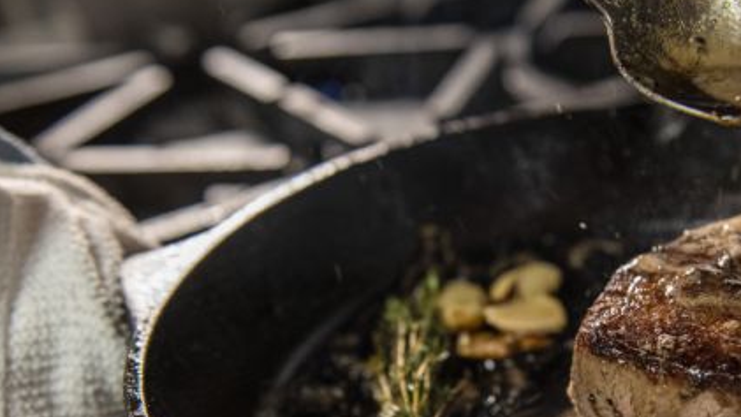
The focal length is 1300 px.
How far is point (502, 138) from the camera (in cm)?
48.6
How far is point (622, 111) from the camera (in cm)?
48.7
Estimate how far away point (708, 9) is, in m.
0.393
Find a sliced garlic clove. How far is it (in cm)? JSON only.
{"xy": [528, 315], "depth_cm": 44.0}
